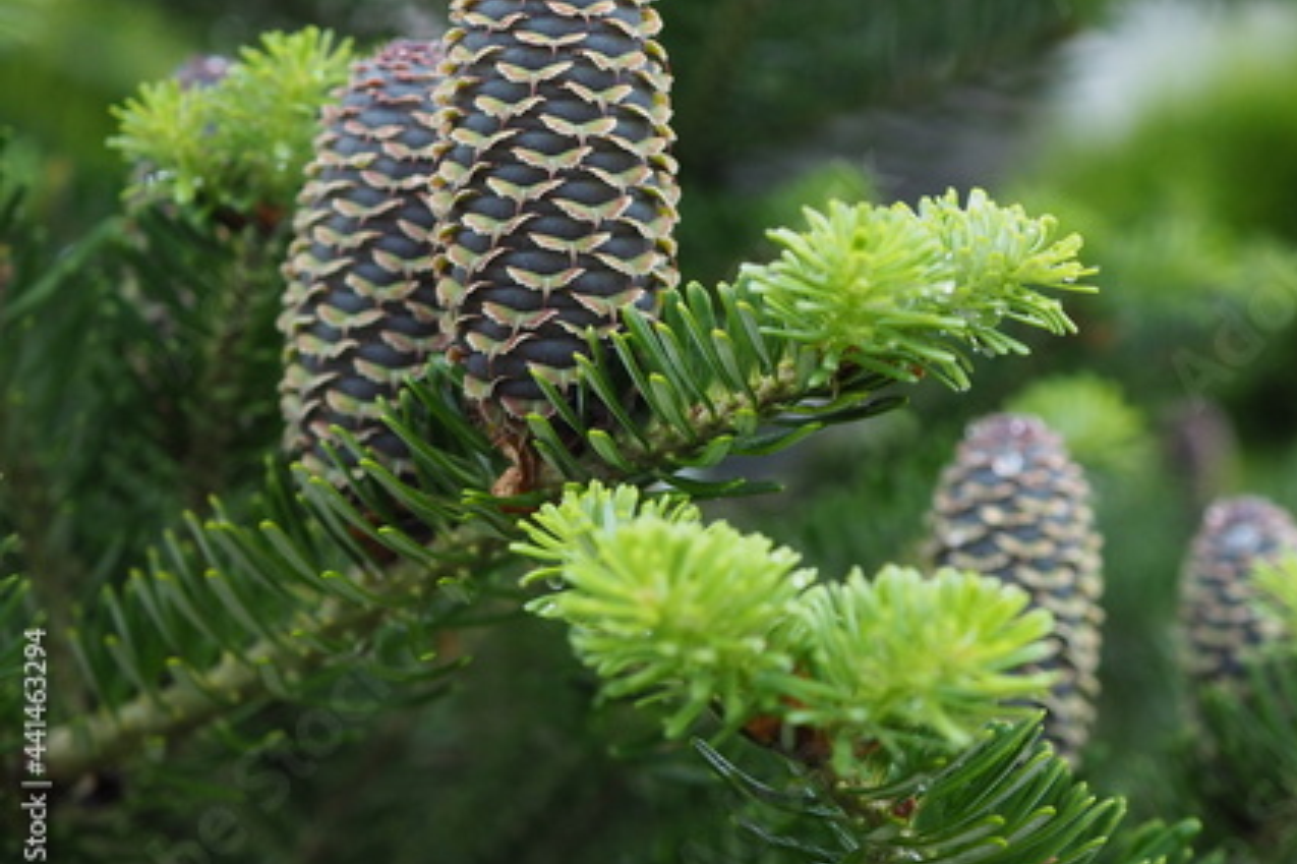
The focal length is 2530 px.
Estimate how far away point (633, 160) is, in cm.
29.3
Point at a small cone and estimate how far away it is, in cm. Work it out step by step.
Pixel: (364, 261)
Edge pixels: (331, 477), (395, 41)
Size in pixels = √((395 - 331)² + (477 - 41)²) = 441 px
Actual size ≈ 5.5 cm
Depth = focal length · actual size / size in pixels = 2530 · 5.5 / 441 = 31.6 cm
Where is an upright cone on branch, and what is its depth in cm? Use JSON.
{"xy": [550, 145], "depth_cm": 29.1}
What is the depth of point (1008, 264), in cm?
28.0
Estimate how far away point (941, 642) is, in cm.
25.1
